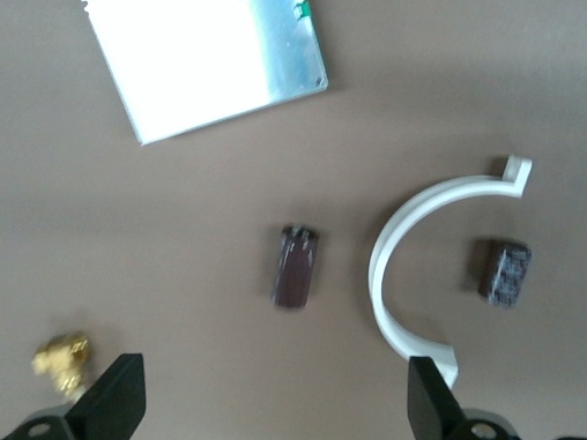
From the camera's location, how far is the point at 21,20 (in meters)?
0.31

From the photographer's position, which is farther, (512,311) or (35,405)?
(35,405)

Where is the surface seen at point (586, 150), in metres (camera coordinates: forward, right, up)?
(0.329, 0.221, 0.052)

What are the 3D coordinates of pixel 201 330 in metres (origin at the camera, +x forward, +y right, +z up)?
(0.394, -0.080, -0.097)

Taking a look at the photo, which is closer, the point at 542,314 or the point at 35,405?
the point at 542,314

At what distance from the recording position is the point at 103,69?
323 millimetres

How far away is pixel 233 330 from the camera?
39.3cm

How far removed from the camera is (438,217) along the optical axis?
1.152ft

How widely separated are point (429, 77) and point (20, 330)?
40.2 cm

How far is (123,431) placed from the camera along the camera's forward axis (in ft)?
0.45

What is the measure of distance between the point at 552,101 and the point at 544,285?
0.498ft

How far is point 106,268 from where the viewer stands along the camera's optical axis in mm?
377

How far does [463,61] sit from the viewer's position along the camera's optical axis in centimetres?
31.1

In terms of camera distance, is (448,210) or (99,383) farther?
(448,210)

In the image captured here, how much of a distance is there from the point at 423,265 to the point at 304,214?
0.11 meters

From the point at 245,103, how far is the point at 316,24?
3.07 inches

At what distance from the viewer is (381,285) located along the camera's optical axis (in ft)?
1.22

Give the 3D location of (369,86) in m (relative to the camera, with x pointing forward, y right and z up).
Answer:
(0.319, 0.054, 0.097)

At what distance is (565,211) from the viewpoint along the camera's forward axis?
1.134 feet

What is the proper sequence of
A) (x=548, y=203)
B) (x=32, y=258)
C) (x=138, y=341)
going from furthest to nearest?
(x=138, y=341), (x=32, y=258), (x=548, y=203)

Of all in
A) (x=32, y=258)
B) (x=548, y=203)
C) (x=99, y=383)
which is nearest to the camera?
(x=99, y=383)

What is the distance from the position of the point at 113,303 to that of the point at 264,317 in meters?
0.13
